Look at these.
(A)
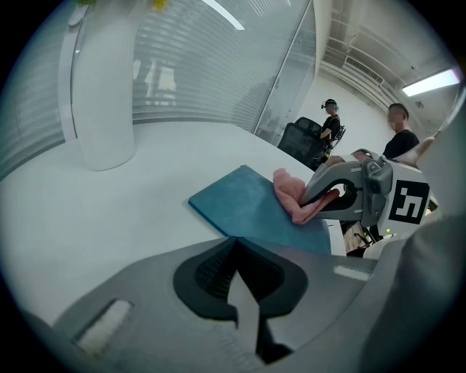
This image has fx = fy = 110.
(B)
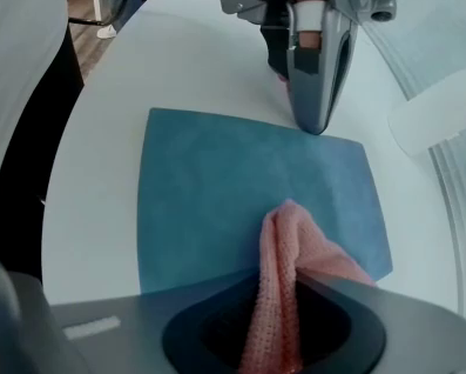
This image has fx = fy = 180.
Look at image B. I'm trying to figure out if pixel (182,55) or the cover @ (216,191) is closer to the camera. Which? the cover @ (216,191)
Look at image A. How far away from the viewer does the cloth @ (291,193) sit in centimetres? about 18.3cm
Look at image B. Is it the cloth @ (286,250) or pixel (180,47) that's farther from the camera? pixel (180,47)
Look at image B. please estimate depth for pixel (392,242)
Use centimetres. about 15.8cm
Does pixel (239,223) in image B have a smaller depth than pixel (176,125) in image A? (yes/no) yes
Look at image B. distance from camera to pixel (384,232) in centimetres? about 14.6cm
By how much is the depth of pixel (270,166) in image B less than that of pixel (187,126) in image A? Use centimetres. 22.8cm
